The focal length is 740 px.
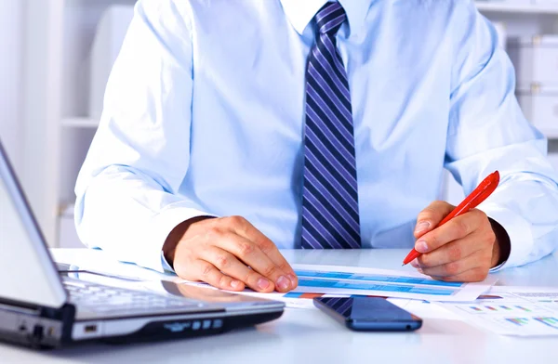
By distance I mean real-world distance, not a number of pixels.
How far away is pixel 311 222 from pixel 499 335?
0.62m

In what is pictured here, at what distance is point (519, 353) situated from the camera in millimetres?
578

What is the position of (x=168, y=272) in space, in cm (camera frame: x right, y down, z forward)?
(-14, 11, 92)

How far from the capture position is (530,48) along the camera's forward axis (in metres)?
2.46

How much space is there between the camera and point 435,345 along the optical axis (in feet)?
1.94

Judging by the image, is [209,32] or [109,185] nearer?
[109,185]

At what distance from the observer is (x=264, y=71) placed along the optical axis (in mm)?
1322

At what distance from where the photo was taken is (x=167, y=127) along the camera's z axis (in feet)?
4.04

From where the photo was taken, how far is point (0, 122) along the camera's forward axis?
2.12 metres

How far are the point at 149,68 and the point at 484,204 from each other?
596mm

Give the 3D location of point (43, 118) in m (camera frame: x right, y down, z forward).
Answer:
(-0.68, -0.18, 2.12)

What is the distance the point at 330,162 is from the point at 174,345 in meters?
0.71

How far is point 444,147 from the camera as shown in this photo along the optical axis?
1.43 m

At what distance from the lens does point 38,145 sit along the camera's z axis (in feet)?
7.02

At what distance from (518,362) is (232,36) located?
0.90 metres

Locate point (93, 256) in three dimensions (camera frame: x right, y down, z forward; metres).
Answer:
(-0.26, 0.10, 1.04)

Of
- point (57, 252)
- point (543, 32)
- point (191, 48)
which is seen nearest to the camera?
point (57, 252)

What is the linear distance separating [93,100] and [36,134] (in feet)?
0.64

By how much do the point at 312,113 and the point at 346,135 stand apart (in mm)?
70

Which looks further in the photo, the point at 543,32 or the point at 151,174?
the point at 543,32

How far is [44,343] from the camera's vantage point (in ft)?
1.69

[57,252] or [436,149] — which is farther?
[436,149]

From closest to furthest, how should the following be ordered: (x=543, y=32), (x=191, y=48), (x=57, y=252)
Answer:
(x=57, y=252) < (x=191, y=48) < (x=543, y=32)
